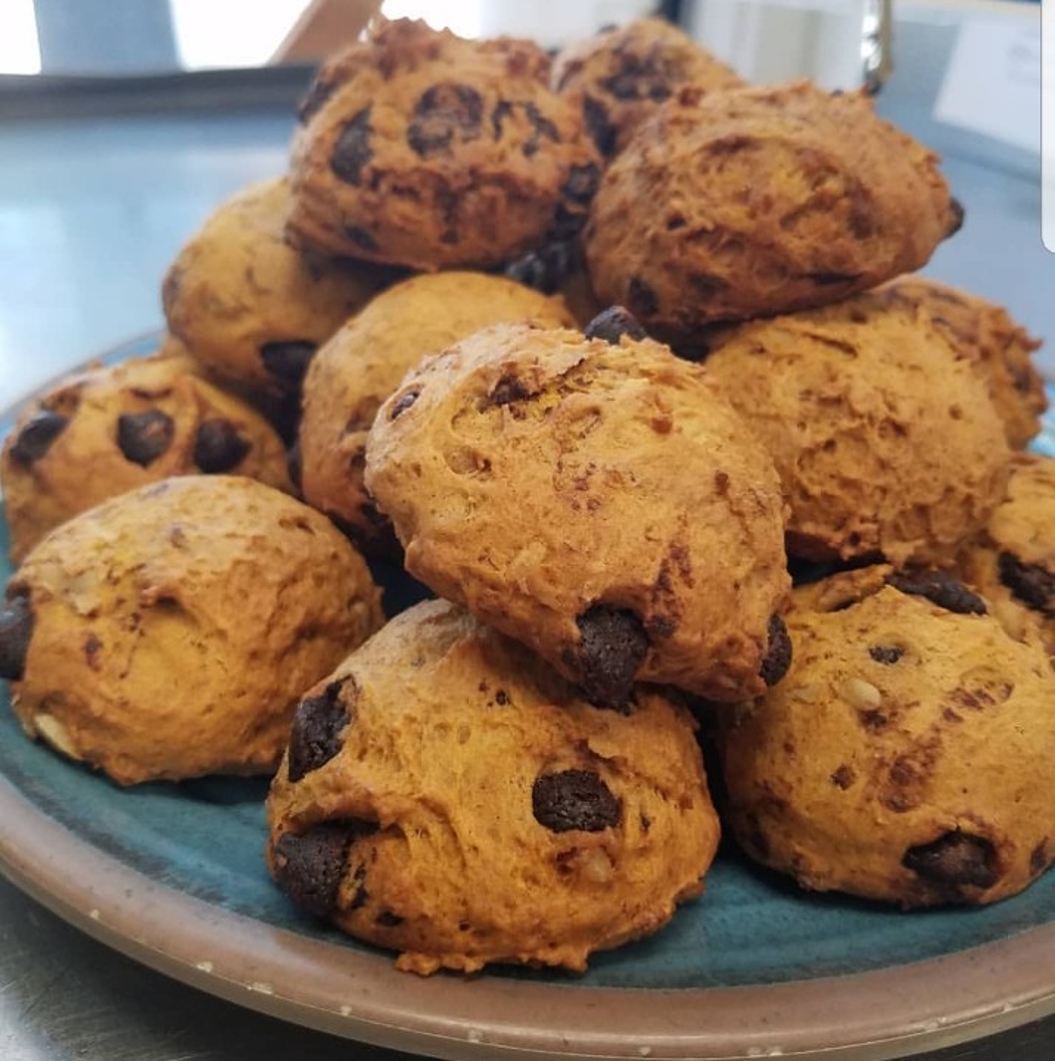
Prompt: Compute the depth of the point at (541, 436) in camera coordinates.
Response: approx. 228 mm

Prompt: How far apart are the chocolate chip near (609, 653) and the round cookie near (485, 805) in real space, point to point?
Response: approx. 26 mm

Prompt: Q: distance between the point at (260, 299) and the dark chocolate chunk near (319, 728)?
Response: approx. 106 mm

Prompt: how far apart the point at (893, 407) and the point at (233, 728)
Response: approx. 107 mm

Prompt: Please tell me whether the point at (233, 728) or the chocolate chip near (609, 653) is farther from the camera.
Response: the point at (233, 728)

